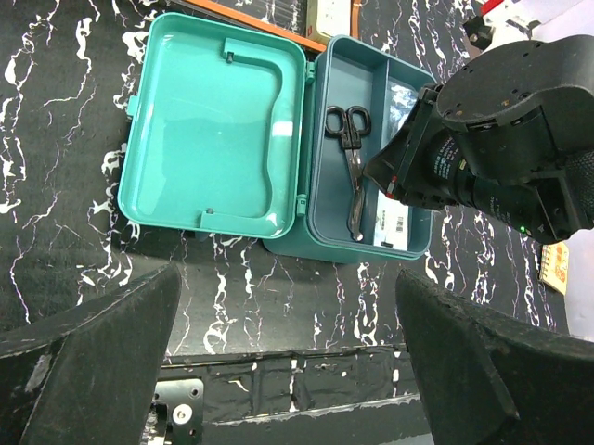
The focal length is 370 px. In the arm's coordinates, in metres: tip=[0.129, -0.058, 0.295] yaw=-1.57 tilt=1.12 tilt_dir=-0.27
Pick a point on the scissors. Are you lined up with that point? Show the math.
Scissors: at (349, 134)
Where the gripper would land if lowered straight down: (165, 283)
Gap right in the image ≈ 0.157 m
Gap up in the image ≈ 0.157 m
Image right, in the arm's axes = (cos(yaw), sin(yaw)) = (cos(-1.57), sin(-1.57)) = (0.001, -1.000)
Image up, in the arm's axes = (-sin(yaw), cos(yaw)) = (1.000, 0.001)
Move = gap right × image right + gap up × image up = 0.157 × (0.001, -1.000) + 0.157 × (1.000, 0.001) = (0.157, -0.157) m
New position = tip + move = (0.129, -0.058) + (0.157, -0.157) = (0.286, -0.215) m
Distance to move = √(0.157² + (-0.157)²) = 0.222 m
Lined up (within 0.02 m)? 0.222 ≥ 0.02, so no
